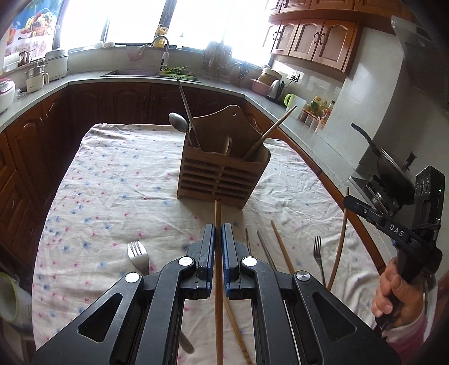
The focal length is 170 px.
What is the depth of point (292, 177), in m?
0.531
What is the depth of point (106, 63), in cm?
113.2
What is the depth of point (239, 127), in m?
0.311
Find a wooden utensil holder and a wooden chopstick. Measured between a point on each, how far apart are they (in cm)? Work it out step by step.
Wooden utensil holder: at (209, 176), depth ≈ 30.7 cm
Wooden chopstick: at (279, 240), depth ≈ 32.1 cm
Offset in the image plane ≈ 18.9 cm
Depth offset = 32.1 − 30.7 = 1.4 cm
Straight-line distance = √(offset in the image plane² + depth offset²) = √(18.9² + 1.4²) = 19.0 cm
